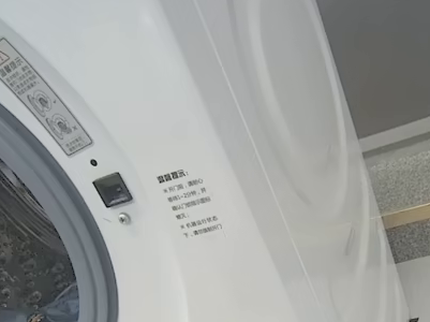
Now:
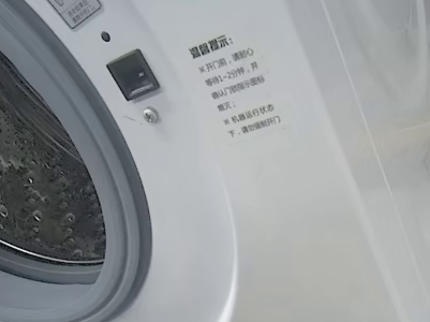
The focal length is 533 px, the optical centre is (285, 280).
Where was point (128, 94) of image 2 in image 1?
[107, 203]
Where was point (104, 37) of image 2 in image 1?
[92, 162]
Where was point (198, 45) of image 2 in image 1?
[163, 175]
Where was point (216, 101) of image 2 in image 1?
[175, 212]
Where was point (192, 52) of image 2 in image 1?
[159, 178]
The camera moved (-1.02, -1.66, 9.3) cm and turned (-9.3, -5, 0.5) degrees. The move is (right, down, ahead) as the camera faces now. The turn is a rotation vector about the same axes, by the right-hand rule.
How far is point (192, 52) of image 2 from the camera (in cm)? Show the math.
Match in image 1: (159, 178)
Lens distortion: small
With the camera's turn undone = (159, 178) rotated by (9.3, 5, -0.5) degrees = (201, 88)
Parallax in y = 88 - 52 = 36 px
Pixels from centre = 88 - 280 = -192 px
Depth = (focal length · move down - pixels from centre · move ahead) / parallax = (533 · (-1.66) - (-192) · 9.3) / 36 = (-884.78 - (-1785.6)) / 36 = 900.82 / 36 = 25.0 cm
